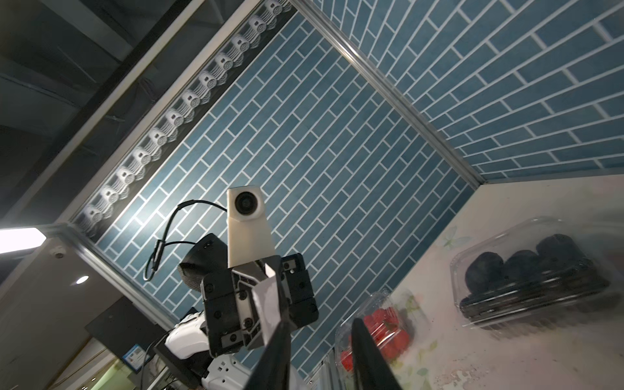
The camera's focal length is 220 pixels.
Would you say point x=146, y=171 sits under 50 cm away from the camera? no
is the blackberry box located at x=527, y=270 further away than 10 cm from cam yes
Work out whether point x=518, y=303 or point x=490, y=197 is the more distant one. Use a full sentence. Between point x=518, y=303 and point x=490, y=197, the one lying at greater depth is point x=490, y=197.
I'd like the distance from the camera to point x=131, y=232. I need it in cm. Tell me briefly. Point x=131, y=232 sits 71.2 cm from the camera.
Give the 3D distance separating the blackberry box located at x=527, y=270 and point x=146, y=171. I need it in cm. Use a full sentence. The actual distance between the blackberry box located at x=527, y=270 and point x=146, y=171 is close to 97.3 cm.
Ranking point x=384, y=173 and point x=271, y=305 by distance from the camera, which comes out farther? Use a full sentence. In this photo, of point x=384, y=173 and point x=271, y=305, the more distant one is point x=384, y=173.
Estimate the distance between the camera and point x=544, y=33. I need it in cm. Use a full sentence. Seen from the camera, point x=544, y=33 lies at a depth of 37.4 cm.
